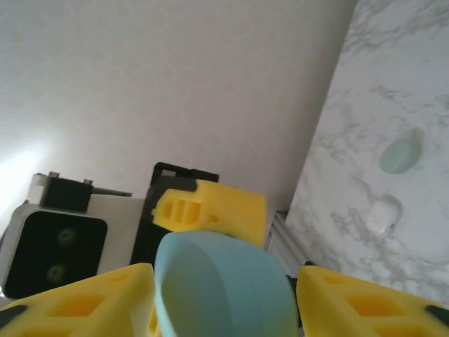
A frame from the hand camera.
In pixel coordinates with the origin at the top-left and y increasing downward, which has the smaller y value: the white earbud located at [382, 214] or the teal earbud located at [400, 155]? -> the teal earbud
Sliding the camera sideways to get the teal earbud located at [400, 155] out of the shot quickest, which way should it move, left or right? -> left
